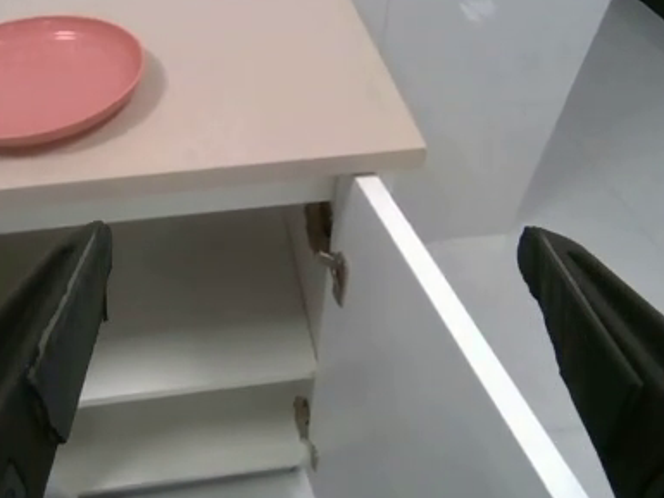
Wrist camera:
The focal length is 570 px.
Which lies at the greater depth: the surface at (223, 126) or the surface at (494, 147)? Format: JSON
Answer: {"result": "surface at (494, 147)"}
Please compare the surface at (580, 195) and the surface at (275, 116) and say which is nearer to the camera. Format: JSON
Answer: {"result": "surface at (275, 116)"}
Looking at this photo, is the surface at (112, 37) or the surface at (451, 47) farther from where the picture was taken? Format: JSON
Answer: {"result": "surface at (451, 47)"}
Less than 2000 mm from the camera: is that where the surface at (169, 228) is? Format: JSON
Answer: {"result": true}
